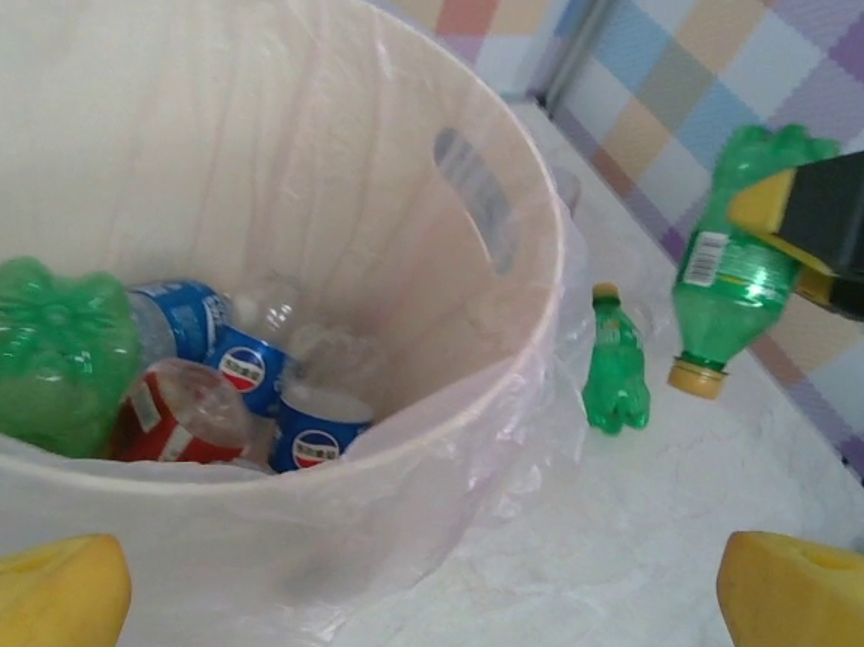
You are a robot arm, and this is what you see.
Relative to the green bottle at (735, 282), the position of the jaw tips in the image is lower.
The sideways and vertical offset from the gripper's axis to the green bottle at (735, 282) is 0.177 m right and 0.040 m down.
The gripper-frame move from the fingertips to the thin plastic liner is 0.119 m left, 0.034 m up and 0.288 m forward.
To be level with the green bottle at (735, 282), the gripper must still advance 0.241 m.
